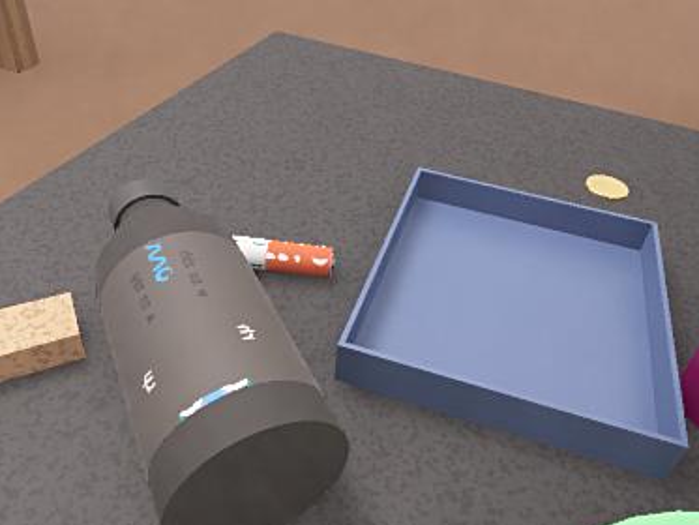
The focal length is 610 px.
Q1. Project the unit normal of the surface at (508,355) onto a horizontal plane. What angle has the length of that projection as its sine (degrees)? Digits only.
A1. 0

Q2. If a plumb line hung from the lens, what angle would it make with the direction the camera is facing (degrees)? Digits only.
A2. 50

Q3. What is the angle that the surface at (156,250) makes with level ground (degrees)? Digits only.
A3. 14

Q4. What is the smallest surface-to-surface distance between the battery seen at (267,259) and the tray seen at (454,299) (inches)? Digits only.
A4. 0.8

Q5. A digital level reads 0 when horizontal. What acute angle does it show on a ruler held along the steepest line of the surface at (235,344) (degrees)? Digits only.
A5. 8

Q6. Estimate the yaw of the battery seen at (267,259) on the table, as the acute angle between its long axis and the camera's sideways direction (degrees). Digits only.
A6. 6

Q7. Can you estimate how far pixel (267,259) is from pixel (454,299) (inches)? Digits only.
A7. 3.5

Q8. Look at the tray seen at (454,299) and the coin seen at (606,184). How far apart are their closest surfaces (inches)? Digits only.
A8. 1.9

